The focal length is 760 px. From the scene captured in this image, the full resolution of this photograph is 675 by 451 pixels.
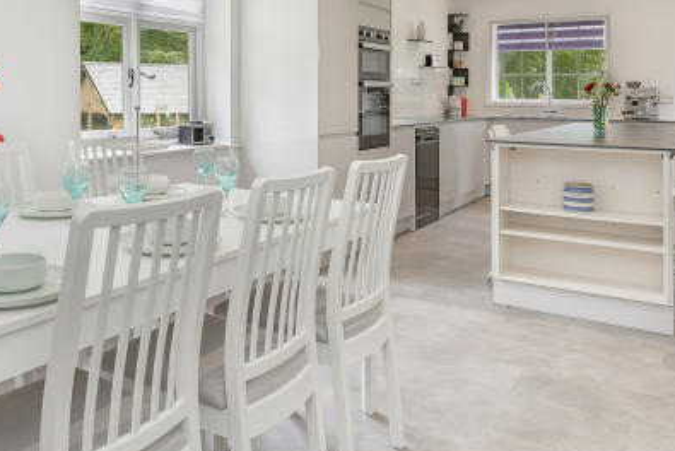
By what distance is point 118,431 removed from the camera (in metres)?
1.36

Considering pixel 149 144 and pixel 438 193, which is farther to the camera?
pixel 438 193

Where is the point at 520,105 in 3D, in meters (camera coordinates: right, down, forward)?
(2.11, -1.43, 9.51)

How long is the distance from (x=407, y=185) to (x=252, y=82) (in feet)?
6.84

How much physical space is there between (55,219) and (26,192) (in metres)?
0.44

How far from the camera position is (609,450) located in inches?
103

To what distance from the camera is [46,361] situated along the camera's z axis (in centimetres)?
134

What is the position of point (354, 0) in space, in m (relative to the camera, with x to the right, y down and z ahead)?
(0.09, -1.60, 5.52)

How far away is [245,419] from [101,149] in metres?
1.68

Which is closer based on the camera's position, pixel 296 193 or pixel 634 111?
pixel 296 193

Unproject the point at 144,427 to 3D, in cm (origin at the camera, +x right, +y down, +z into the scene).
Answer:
(-36, 37, 137)

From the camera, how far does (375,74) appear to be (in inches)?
234

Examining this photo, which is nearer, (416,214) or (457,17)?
(416,214)

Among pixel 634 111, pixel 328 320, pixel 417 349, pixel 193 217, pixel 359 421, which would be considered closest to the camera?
pixel 193 217

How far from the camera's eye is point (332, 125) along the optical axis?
5.29 m

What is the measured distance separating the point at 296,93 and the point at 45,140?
76.7 inches

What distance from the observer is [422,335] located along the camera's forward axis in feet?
12.4

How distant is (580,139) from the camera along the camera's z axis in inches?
174

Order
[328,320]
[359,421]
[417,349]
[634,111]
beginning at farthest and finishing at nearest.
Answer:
1. [634,111]
2. [417,349]
3. [359,421]
4. [328,320]

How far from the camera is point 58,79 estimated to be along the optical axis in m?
3.67

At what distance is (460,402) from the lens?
2.96 metres

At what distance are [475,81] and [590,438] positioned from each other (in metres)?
7.43

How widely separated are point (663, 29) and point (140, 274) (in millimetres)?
8455
